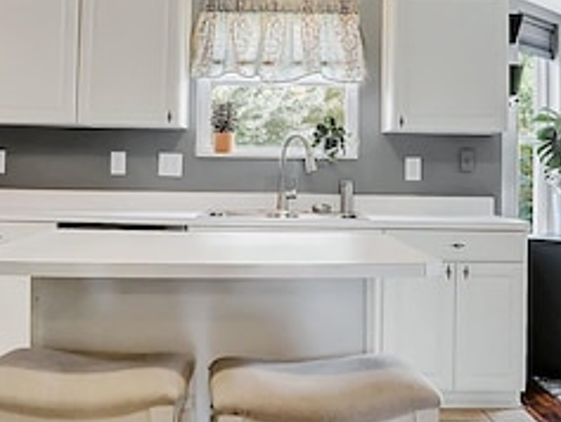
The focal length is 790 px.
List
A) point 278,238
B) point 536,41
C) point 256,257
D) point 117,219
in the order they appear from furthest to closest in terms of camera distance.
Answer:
point 536,41 > point 117,219 > point 278,238 > point 256,257

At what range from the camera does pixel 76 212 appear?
3.95 m

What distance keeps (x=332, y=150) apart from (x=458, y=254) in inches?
35.4

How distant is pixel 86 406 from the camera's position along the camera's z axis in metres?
1.58

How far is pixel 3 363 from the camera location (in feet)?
5.58

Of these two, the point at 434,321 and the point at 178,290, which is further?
the point at 434,321

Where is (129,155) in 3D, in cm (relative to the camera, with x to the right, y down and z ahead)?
(-84, -32, 437)

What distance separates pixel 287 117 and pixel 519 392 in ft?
6.15

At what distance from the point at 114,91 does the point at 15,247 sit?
2273 mm

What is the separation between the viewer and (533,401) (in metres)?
3.96

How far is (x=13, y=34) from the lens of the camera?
401 centimetres

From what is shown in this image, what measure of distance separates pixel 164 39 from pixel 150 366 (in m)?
2.64

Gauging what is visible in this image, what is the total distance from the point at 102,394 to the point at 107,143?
2.93m

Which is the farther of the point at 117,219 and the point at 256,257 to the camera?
the point at 117,219

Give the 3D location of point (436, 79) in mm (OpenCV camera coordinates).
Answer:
(810, -687, 4049)

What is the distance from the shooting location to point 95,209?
4262 mm

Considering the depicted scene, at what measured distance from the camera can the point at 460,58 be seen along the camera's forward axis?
4.04m

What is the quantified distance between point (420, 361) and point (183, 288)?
2.09 meters

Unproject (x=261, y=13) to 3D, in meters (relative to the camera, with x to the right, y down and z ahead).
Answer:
(-0.10, -1.08, 4.23)

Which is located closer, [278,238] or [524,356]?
[278,238]

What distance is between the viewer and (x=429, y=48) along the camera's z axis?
403cm

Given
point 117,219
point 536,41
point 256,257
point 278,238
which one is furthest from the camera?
point 536,41

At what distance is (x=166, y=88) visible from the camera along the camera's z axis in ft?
13.2
